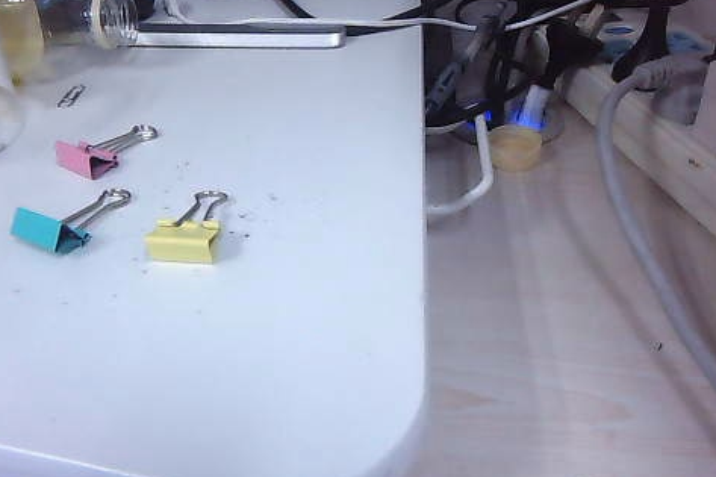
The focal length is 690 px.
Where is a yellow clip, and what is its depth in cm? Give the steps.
Position in the image: (182, 240)
Endpoints: (157, 223), (219, 228)
Size in the image = sqrt((219 - 157)**2 + (228 - 223)**2) = 62 px
True size ~ 2.5 cm
Depth = focal length * true size / size in the image = 690 * 2.5 / 62 = 27.8 cm
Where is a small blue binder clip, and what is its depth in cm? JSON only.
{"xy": [58, 236], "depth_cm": 26.3}
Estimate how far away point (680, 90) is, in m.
0.378
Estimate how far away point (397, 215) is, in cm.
27.8
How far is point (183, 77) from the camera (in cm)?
40.2
